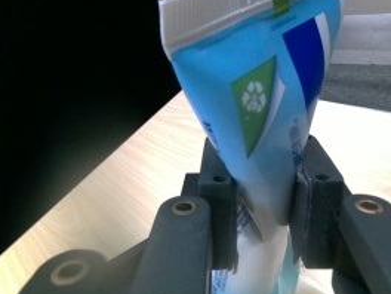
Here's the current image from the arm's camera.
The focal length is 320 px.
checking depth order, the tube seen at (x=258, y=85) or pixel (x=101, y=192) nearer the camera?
the tube seen at (x=258, y=85)

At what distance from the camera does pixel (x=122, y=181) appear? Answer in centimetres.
Depth: 53.1 cm.

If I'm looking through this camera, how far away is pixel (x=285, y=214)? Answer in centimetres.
Estimated at 9.0 cm.

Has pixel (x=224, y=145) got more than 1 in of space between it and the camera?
yes

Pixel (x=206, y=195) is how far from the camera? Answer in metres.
0.078 m.

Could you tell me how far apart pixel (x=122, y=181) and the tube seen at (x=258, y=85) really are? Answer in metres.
About 0.488 m.

